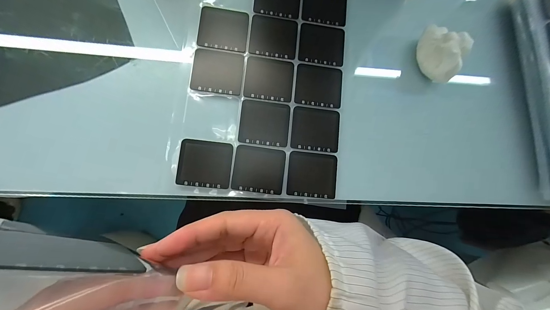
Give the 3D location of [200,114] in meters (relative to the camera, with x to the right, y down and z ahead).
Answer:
(-0.083, -0.044, 0.259)

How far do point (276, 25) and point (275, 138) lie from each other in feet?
0.45

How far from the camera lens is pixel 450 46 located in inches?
10.07

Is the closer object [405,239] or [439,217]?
[405,239]

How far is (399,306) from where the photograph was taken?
0.570 ft

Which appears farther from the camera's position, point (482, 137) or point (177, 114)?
point (482, 137)

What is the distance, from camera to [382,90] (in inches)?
21.25

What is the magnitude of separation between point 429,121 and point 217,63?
0.42 metres

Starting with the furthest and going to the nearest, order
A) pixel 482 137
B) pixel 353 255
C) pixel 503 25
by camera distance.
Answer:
pixel 482 137
pixel 503 25
pixel 353 255

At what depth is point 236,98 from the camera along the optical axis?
0.870 ft

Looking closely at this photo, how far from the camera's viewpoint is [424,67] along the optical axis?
289 mm

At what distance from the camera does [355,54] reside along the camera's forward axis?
1.869 ft

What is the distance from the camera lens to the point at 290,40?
0.922 feet

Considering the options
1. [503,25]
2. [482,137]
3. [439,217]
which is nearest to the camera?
[503,25]

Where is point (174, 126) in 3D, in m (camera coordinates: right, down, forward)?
(-0.110, -0.031, 0.255)

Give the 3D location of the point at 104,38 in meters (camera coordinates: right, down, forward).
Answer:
(-0.188, -0.129, 0.258)

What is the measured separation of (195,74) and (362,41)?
44.3 centimetres

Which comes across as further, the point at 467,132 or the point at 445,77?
the point at 467,132

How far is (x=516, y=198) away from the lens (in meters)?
0.31

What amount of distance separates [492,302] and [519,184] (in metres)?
0.16

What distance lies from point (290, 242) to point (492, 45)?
423 millimetres

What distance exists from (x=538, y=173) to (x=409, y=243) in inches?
6.93

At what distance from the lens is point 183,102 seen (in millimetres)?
257
